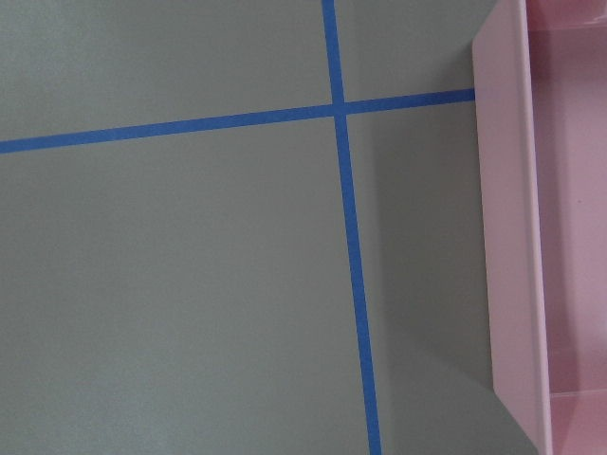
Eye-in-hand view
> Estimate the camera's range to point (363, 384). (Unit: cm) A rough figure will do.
Point (363, 384) sits about 38 centimeters away.
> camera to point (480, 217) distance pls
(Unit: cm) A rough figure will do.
Point (480, 217) sits about 37 centimeters away.
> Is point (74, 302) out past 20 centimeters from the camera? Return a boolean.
true
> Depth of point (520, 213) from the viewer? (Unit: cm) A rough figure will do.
Approximately 29 centimeters.
